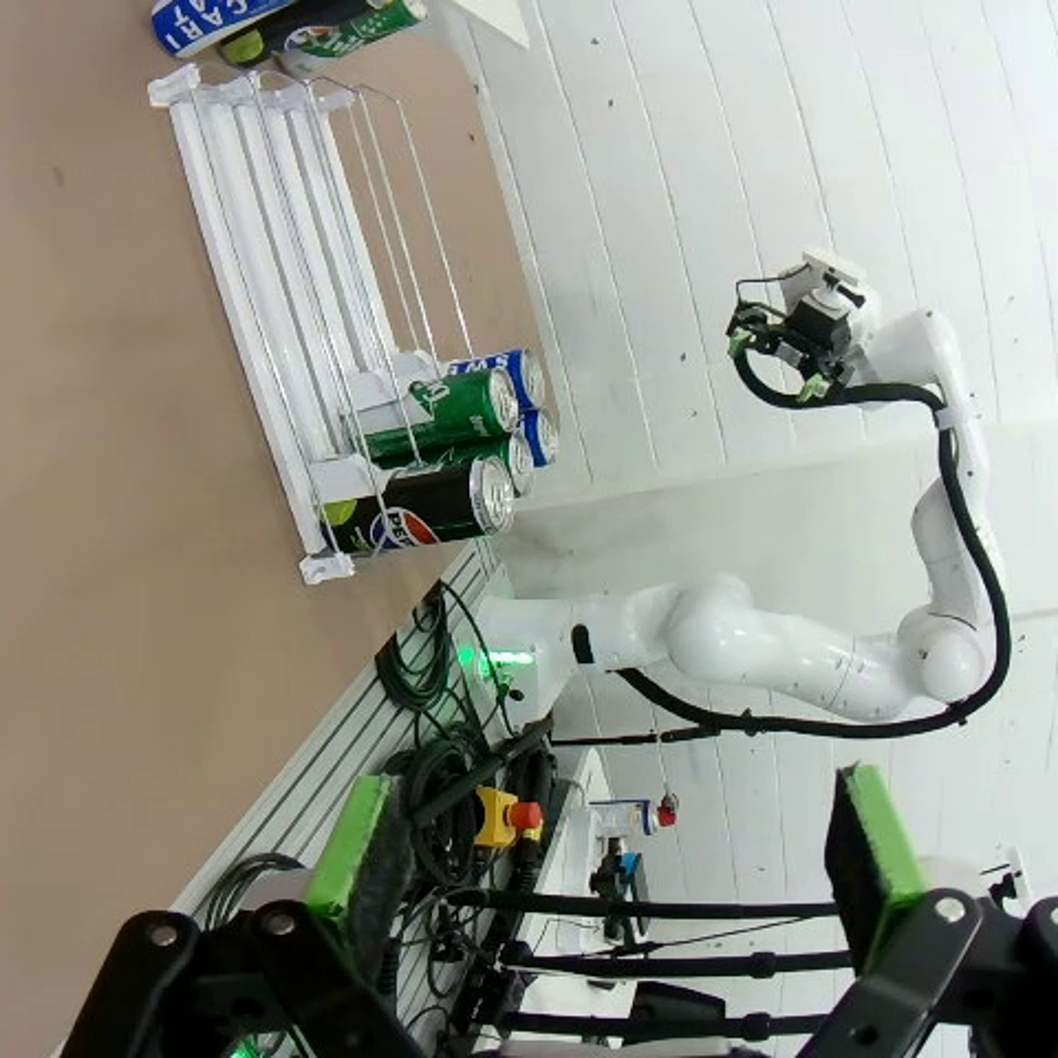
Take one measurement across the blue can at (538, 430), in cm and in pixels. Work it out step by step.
Actual size ≈ 4.7 cm
Edge pixels: (530, 411), (552, 462)
Size in pixels = √((552 - 530)² + (462 - 411)²) = 56 px
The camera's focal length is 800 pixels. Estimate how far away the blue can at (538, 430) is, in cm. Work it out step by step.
Depth = focal length × actual size / size in pixels = 800 × 4.7 / 56 = 67.1 cm
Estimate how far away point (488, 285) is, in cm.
98.8
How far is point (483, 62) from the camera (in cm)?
182.3
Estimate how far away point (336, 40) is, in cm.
55.6
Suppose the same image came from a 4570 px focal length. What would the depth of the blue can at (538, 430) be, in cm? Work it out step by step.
Depth = focal length × actual size / size in pixels = 4570 × 4.7 / 56 = 383.6 cm
